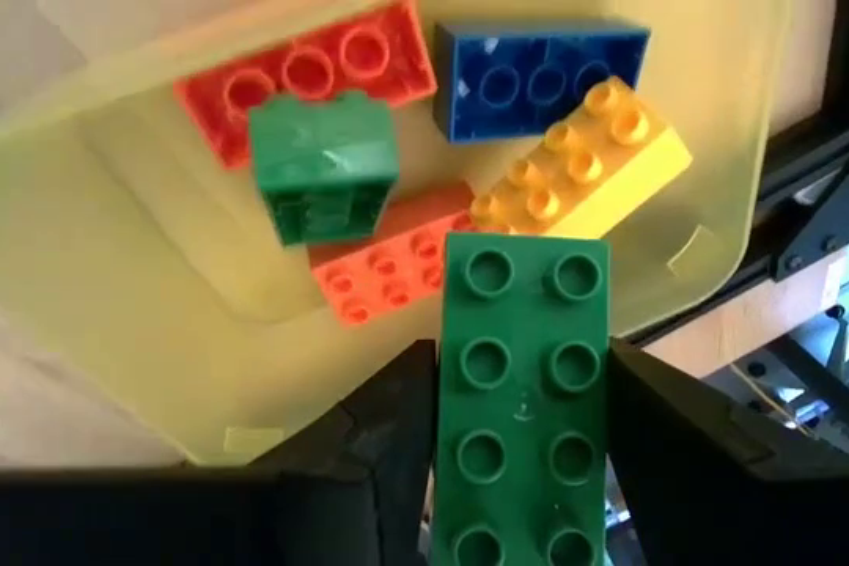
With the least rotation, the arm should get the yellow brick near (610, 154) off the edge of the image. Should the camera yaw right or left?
Left.
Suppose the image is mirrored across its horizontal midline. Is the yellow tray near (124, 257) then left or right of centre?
Left.
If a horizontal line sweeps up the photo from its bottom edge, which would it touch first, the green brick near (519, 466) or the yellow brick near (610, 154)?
The green brick.
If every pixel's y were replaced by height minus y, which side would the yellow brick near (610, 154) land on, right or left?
Right.
